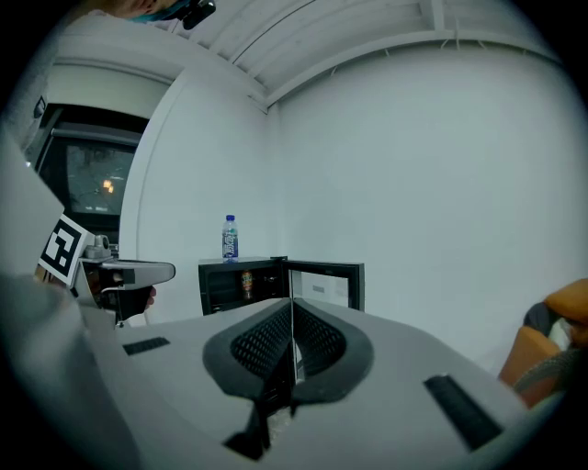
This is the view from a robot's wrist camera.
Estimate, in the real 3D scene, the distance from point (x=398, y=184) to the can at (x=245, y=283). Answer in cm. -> From point (x=398, y=184) to the can at (x=245, y=283) it is 100.0 cm.
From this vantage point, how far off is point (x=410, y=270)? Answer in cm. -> Seen from the camera, point (x=410, y=270) lies at a depth of 59.5 cm.
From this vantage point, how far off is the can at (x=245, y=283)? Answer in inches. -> The can at (x=245, y=283) has a depth from the camera of 27.2 in.
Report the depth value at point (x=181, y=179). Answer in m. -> Point (x=181, y=179) has a depth from the camera of 0.672 m.
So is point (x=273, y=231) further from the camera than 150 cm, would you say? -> No.
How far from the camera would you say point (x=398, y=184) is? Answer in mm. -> Along the camera's viewing axis, point (x=398, y=184) is 649 mm out.
